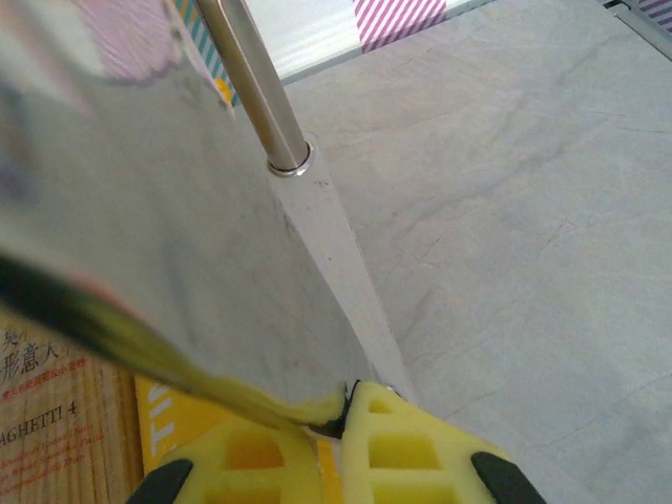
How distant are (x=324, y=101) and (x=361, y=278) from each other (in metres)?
0.217

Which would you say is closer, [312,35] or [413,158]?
[413,158]

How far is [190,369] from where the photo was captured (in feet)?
0.183

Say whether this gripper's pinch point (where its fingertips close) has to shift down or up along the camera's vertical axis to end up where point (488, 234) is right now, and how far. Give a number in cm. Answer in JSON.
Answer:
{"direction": "up", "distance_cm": 4.8}

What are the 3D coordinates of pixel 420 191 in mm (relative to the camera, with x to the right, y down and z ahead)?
(66, -45, 303)

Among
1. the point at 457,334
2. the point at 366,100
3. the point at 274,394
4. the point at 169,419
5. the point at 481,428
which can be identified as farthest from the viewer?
the point at 366,100

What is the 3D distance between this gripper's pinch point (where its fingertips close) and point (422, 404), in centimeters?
16.2

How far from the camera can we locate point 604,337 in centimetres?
23.2

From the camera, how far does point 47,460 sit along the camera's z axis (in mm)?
171

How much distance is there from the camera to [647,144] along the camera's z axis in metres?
0.280

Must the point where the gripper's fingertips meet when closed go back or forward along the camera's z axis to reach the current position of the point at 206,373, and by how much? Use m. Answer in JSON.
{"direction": "back", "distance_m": 0.035}

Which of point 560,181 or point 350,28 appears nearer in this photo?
point 560,181

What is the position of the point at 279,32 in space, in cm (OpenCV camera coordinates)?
(-4.5, -19.5, 36.1)

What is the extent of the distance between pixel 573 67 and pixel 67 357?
396 mm

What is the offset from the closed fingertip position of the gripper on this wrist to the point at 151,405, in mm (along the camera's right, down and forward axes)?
(-75, 28, 76)

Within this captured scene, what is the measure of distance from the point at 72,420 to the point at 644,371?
0.285 meters

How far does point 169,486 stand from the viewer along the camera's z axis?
0.055 m

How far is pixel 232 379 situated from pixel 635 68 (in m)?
0.386

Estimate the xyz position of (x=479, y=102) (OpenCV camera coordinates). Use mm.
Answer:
(119, -121, 329)

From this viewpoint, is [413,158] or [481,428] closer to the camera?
[481,428]

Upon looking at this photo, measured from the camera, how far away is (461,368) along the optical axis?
0.792ft

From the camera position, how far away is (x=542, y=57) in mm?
337

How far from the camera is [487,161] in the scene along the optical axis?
0.302 meters

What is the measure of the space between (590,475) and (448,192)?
18.6cm

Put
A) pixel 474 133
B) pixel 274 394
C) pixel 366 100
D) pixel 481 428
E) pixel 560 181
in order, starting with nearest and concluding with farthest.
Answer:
pixel 274 394 < pixel 481 428 < pixel 560 181 < pixel 474 133 < pixel 366 100

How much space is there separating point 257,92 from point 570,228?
8.31 inches

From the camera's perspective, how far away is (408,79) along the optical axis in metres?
0.358
